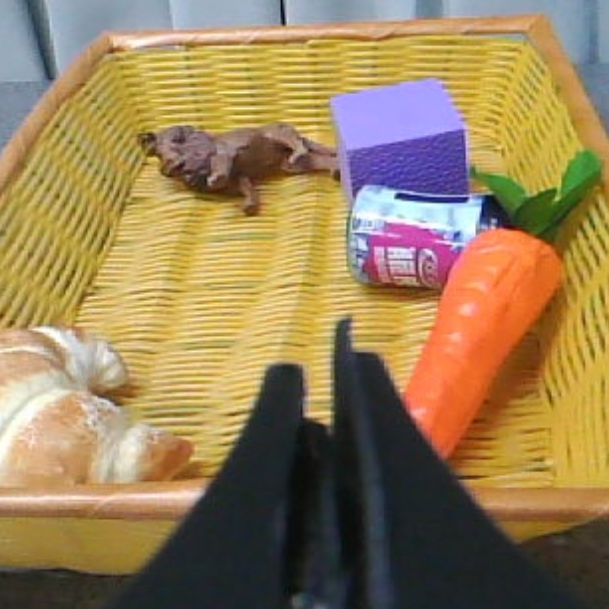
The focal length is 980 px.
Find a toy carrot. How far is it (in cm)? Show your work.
Location: (506, 273)
Endpoints: (449, 279), (540, 313)
Size in the image = √((540 - 449)² + (313 - 279)²) = 97 px
Actual size ≈ 3.8 cm
Depth = focal length · actual size / size in the image = 980 · 3.8 / 97 = 38.4 cm
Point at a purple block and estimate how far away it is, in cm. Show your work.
Location: (401, 134)
Endpoints: (339, 151), (465, 133)
Size in the image = √((465 - 339)² + (151 - 133)²) = 127 px
Actual size ≈ 6.2 cm
Depth = focal length · actual size / size in the image = 980 · 6.2 / 127 = 47.8 cm
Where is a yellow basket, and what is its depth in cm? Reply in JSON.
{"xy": [600, 426], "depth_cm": 33.3}
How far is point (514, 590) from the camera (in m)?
0.069
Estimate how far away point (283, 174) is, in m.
0.567
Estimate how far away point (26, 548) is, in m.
0.306
